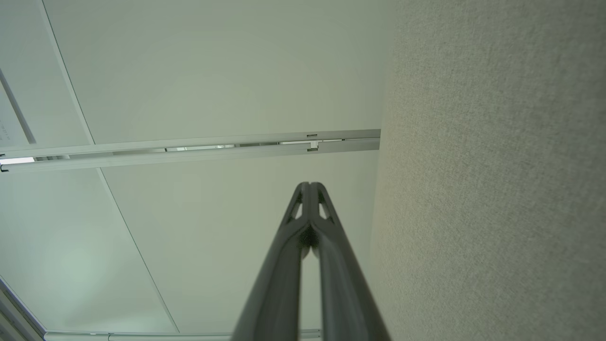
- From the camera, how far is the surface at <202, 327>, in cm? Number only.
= 104.4
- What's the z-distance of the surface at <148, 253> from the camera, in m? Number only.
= 0.875
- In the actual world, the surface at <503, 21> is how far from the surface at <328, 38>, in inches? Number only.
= 22.2
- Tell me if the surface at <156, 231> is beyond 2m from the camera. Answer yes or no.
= no
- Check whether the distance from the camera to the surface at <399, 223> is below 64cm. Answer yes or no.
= yes
